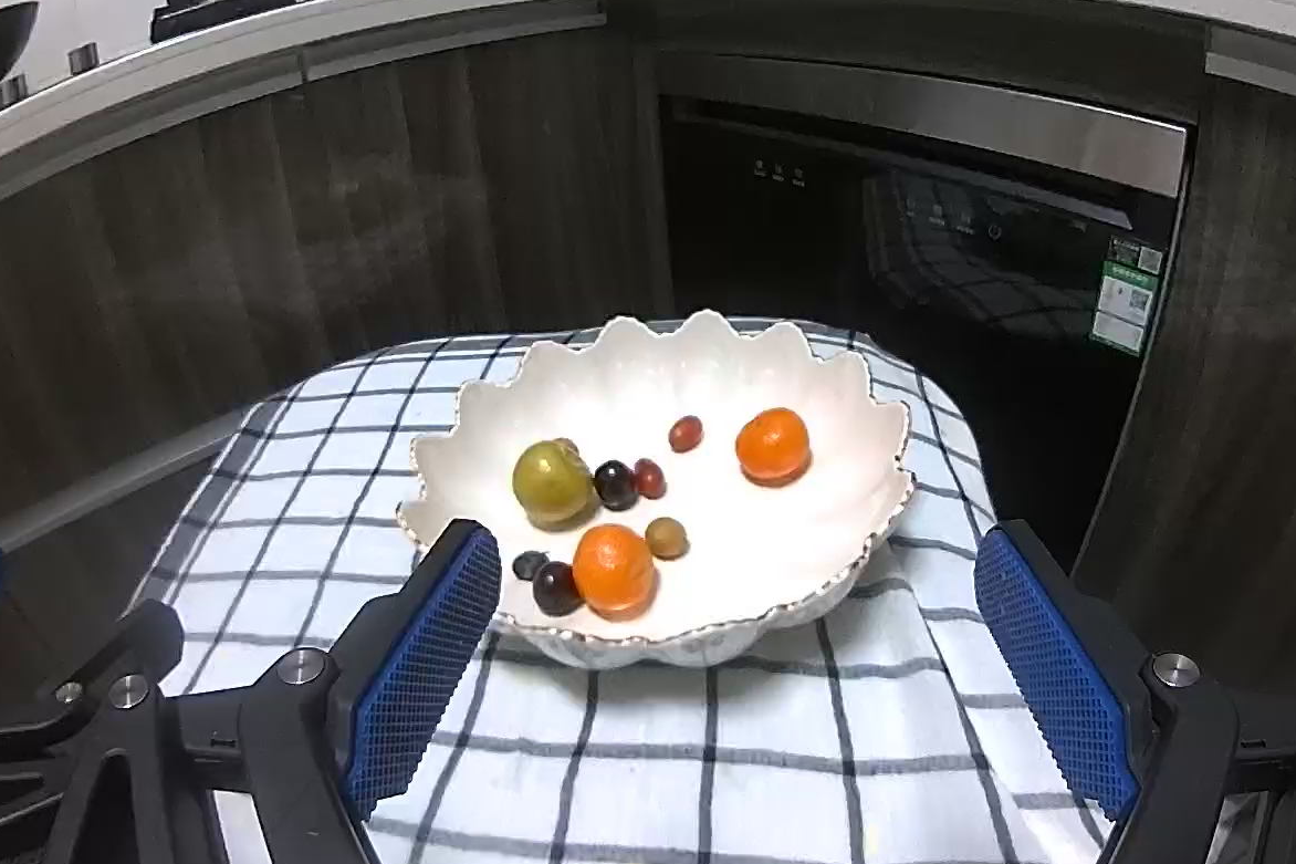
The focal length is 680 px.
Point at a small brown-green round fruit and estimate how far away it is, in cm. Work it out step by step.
Pixel: (552, 481)
Edges: (528, 448), (574, 517)
Apparent size = √((574 − 528)² + (517 − 448)²) = 83 px
Actual size ≈ 4.9 cm
Depth = focal length × actual size ÷ apparent size = 680 × 4.9 ÷ 83 = 40.1 cm
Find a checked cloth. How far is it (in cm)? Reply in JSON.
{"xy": [835, 816], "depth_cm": 23.0}
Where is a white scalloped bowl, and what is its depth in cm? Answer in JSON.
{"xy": [773, 557], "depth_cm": 36.4}
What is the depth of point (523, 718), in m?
0.280
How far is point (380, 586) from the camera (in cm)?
34.9
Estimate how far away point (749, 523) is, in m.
0.391
